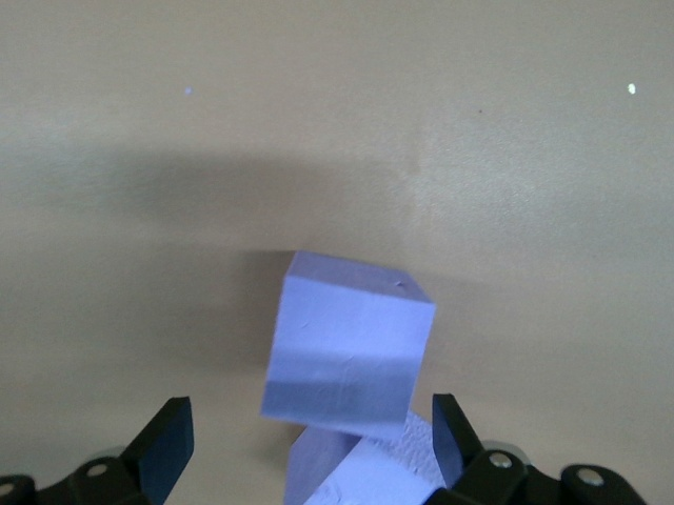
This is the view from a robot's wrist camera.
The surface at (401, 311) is 5.4 cm above the table.
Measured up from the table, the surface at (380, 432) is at 5.6 cm.
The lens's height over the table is 21.0 cm.
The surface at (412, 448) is 4.5 cm above the table.
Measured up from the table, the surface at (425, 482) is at 5.5 cm.
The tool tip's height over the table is 5.8 cm.
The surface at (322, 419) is 5.5 cm above the table.
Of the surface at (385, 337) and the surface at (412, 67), the surface at (385, 337) is higher.
